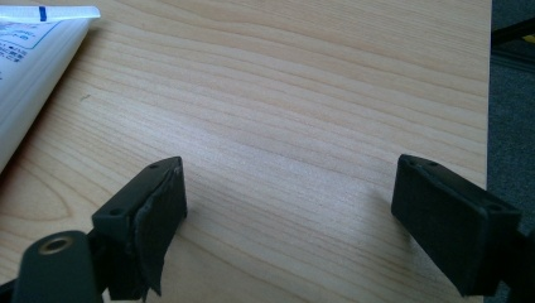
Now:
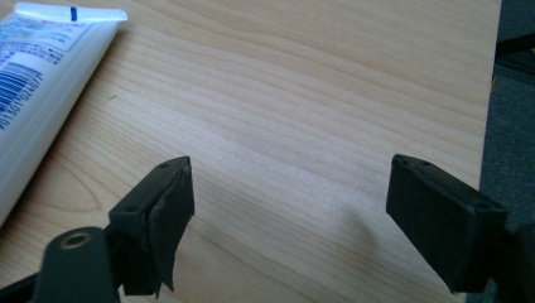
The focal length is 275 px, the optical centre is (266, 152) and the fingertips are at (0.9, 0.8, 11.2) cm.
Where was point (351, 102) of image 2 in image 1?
[341, 87]
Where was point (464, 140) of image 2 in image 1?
[468, 122]
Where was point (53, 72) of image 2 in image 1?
[15, 70]
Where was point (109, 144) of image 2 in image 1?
[81, 146]
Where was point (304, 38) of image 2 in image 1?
[288, 25]
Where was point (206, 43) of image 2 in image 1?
[184, 36]
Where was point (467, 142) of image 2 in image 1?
[470, 122]
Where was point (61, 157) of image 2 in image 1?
[28, 162]
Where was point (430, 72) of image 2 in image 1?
[425, 51]
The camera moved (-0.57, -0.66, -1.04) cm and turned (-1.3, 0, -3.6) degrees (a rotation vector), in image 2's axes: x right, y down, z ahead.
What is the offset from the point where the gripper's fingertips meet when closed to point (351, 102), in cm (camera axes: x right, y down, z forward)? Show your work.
Match in image 1: (341, 87)
Lens distortion: small
Without the rotation = (341, 87) rotated by (1.3, 0, 3.6) degrees = (346, 85)
Parallax in y = 85 − 102 = -17 px
Pixels from centre = 85 − 152 = -67 px
Depth = (focal length × move down − pixels from centre × move ahead) / parallax = (275 × (-0.66) − (-67) × (-1.04)) / (-17) = (-181.5 − 69.68) / (-17) = -251.18 / (-17) = 14.8 cm
Right of the camera = (x − centre x) × depth / focal length = (351 − 266) × 14.8 / 275 = 4.6 cm
Down from the camera = (y − centre y) × depth / focal length = (102 − 152) × 14.8 / 275 = -2.7 cm
Offset = (right, down, depth) − fingertips = (4.6, -2.7, 14.8) − (0.9, 0.8, 11.2) = (3.7, -3.5, 3.6) cm
Between the fingers? no
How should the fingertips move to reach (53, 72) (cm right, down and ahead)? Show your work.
Match in image 1: (15, 70)
Lens distortion: small
Without the rotation = (15, 70) rotated by (1.3, 0, 3.6) degrees = (19, 47)
Parallax in x = 19 − 53 = -34 px
Pixels from centre = 19 − 266 = -247 px
Depth = (focal length × move right − pixels from centre × move ahead) / parallax = (275 × (-0.57) − (-247) × (-1.04)) / (-34) = (-156.75 − 256.88) / (-34) = -413.63 / (-34) = 12.2 cm
Right of the camera = (x − centre x) × depth / focal length = (53 − 266) × 12.2 / 275 = -9.4 cm
Down from the camera = (y − centre y) × depth / focal length = (72 − 152) × 12.2 / 275 = -3.5 cm
Offset = (right, down, depth) − fingertips = (-9.4, -3.5, 12.2) − (0.9, 0.8, 11.2) = (-10.3, -4.3, 1.0) cm
Between the fingers? no
